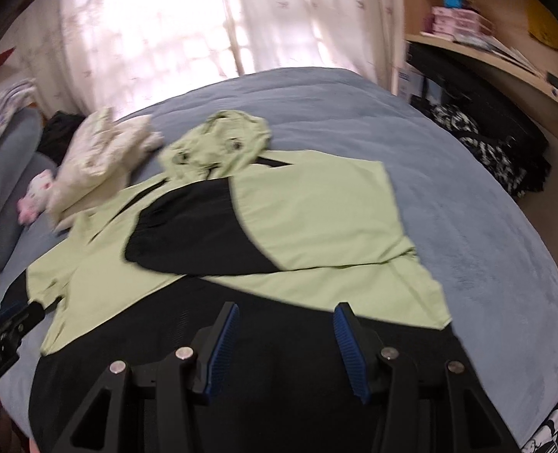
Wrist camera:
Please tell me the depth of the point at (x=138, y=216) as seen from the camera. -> In camera coordinates, the point at (x=138, y=216) has a depth of 35.7 cm.
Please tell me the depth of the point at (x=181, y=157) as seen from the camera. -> In camera coordinates, the point at (x=181, y=157) has a depth of 44.7 cm.
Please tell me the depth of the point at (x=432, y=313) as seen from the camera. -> In camera coordinates, the point at (x=432, y=313) has a depth of 17.4 cm.
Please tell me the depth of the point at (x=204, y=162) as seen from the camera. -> In camera coordinates, the point at (x=204, y=162) has a depth of 44.5 cm.
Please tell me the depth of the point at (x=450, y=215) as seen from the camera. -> In camera coordinates, the point at (x=450, y=215) has a depth of 27.5 cm.
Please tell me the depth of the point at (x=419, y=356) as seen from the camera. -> In camera coordinates, the point at (x=419, y=356) has a depth of 15.2 cm.
